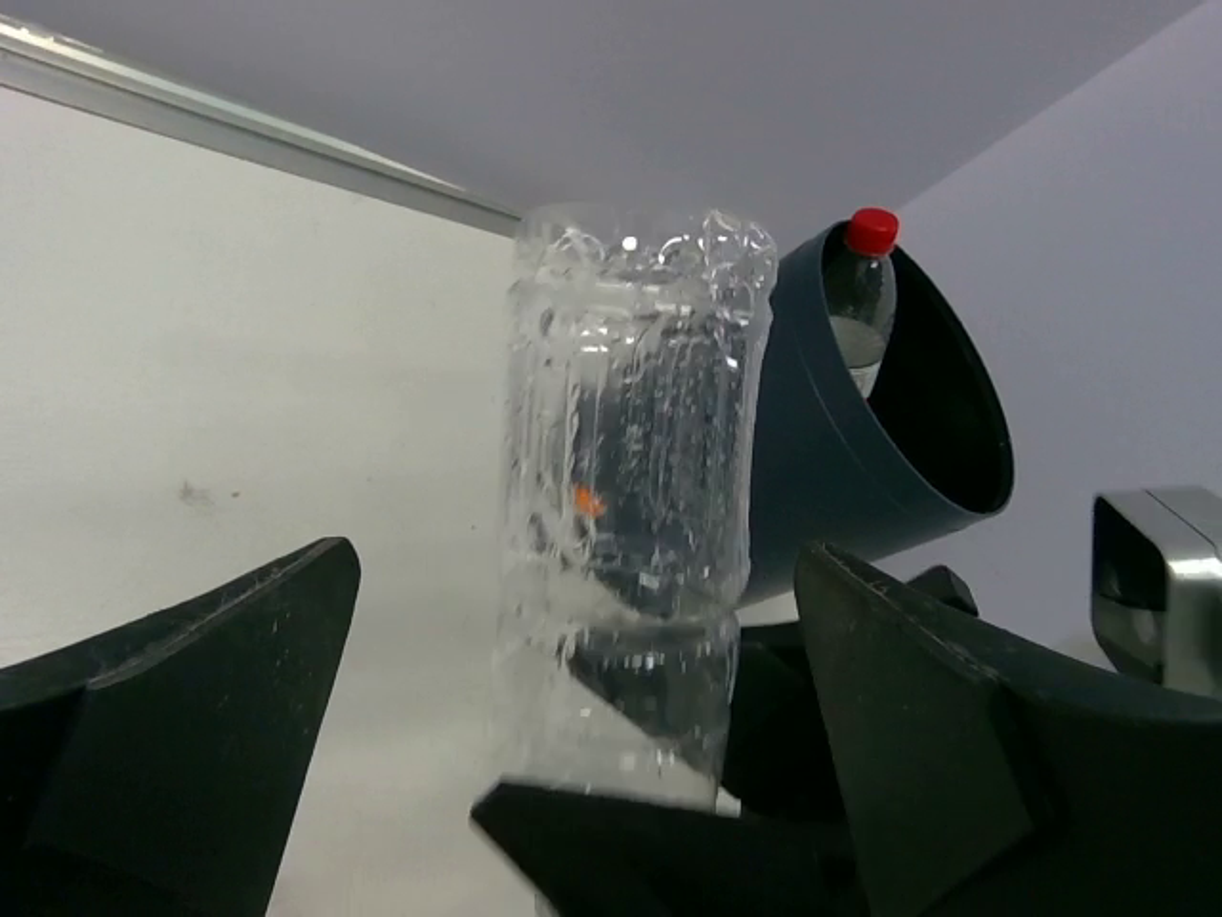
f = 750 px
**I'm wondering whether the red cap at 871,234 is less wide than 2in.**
Yes.

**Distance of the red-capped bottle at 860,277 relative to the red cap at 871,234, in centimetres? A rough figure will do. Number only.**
3

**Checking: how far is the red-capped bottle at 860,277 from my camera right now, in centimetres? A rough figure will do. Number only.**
51

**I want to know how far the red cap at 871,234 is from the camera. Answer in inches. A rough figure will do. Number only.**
19

